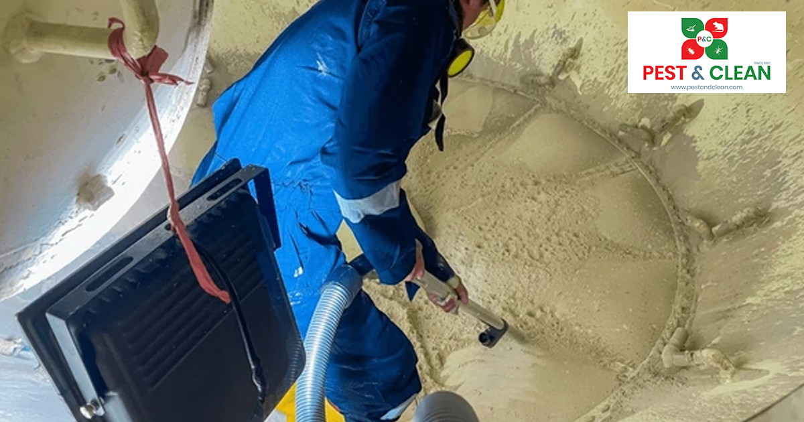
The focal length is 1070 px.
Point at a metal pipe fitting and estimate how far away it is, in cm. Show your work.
Location: (695, 356)
Edge pixels: (664, 346), (735, 369)
Size in the image = sqrt((735 - 664)^2 + (369 - 346)^2) = 75 px
True size ≈ 19.4 cm
Distance from the camera = focal length * true size / size in the image = 1070 * 19.4 / 75 = 276.8 cm
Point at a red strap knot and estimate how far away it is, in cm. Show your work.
Location: (149, 78)
Edge pixels: (120, 20), (208, 293)
Size in the image = sqrt((208 - 120)^2 + (293 - 20)^2) = 287 px
True size ≈ 46.4 cm
Distance from the camera = focal length * true size / size in the image = 1070 * 46.4 / 287 = 173.0 cm
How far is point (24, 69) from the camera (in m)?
1.696
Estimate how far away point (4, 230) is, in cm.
176.2
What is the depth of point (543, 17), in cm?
308.7
